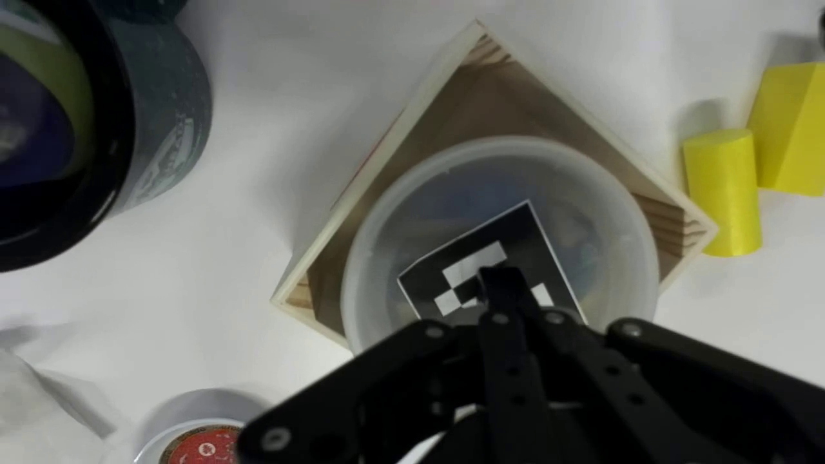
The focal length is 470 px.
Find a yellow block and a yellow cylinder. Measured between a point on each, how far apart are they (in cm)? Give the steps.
Yellow block: at (793, 129), depth ≈ 22.5 cm
Yellow cylinder: at (722, 193), depth ≈ 23.7 cm
Gap in the image plane ≈ 3.9 cm
Depth gap = 23.7 - 22.5 = 1.2 cm
Straight-line distance = √(gap in the image plane² + depth gap²) = √(3.9² + 1.2²) = 4.1 cm
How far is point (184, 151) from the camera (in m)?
0.189
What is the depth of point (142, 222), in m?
0.236
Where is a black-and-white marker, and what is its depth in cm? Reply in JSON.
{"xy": [473, 264], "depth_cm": 17.0}
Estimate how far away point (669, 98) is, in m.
0.242
